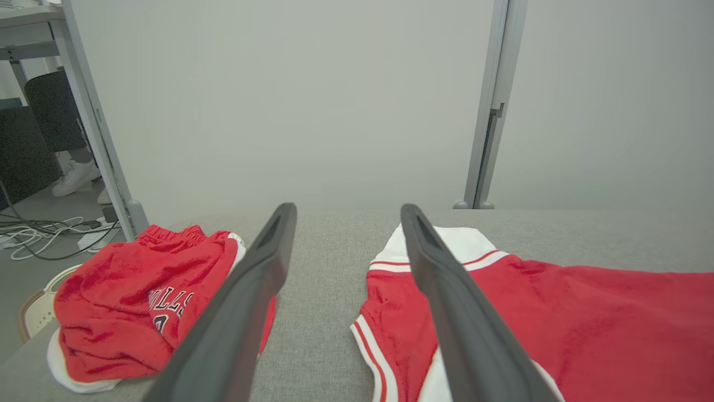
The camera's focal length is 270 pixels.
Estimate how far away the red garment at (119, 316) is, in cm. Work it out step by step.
Real size ≈ 17.5 cm
Edge pixels: (74, 380), (179, 233)
Size in pixels = √((179 - 74)² + (380 - 233)²) = 181 px
Distance = focal length · real size / size in pixels = 270 · 17.5 / 181 = 26.1 cm
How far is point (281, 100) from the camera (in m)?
0.67
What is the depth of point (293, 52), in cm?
62.4
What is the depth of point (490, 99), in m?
0.65
